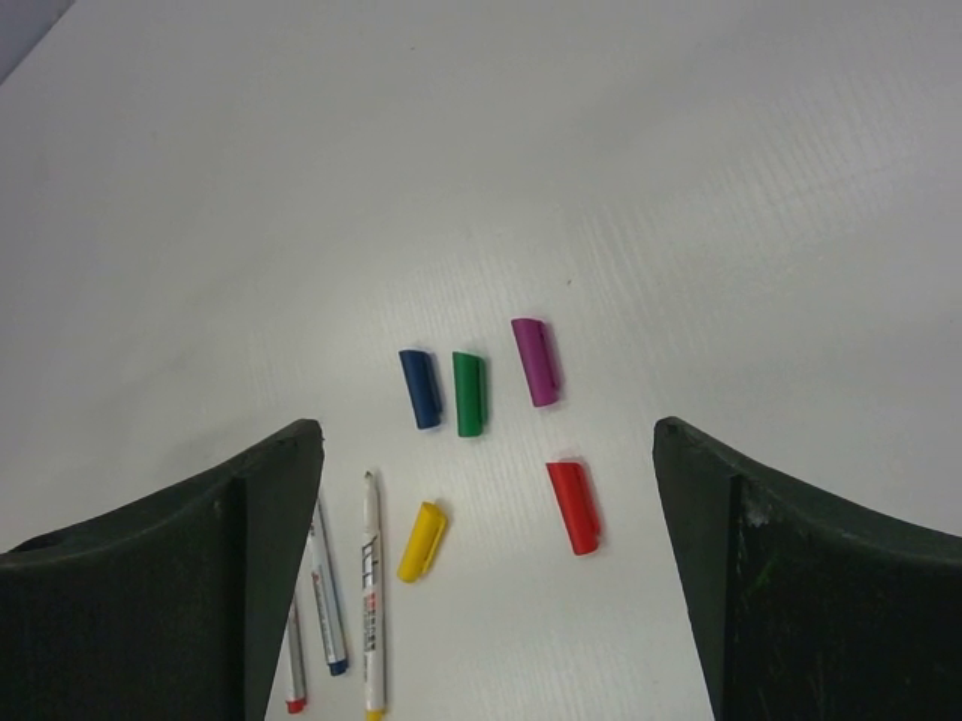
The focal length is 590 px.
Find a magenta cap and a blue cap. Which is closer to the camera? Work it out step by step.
Magenta cap: at (529, 331), depth ≈ 26.9 cm
Blue cap: at (415, 361), depth ≈ 30.0 cm
Compare the depths: 26.9 < 30.0
Closer to the camera: magenta cap
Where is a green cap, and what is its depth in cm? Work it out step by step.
Position in the image: (469, 367)
Edge pixels: (468, 354), (473, 436)
Size in pixels = √((473 − 468)² + (436 − 354)²) = 82 px
Actual size ≈ 4.0 cm
Depth = focal length × actual size / size in pixels = 590 × 4.0 / 82 = 28.8 cm
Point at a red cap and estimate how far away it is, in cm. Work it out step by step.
Position in the image: (568, 479)
Edge pixels: (564, 461), (589, 551)
Size in pixels = √((589 − 564)² + (551 − 461)²) = 93 px
Actual size ≈ 4.0 cm
Depth = focal length × actual size / size in pixels = 590 × 4.0 / 93 = 25.4 cm
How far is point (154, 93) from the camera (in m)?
0.434
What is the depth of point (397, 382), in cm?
31.5
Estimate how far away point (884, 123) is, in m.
0.212
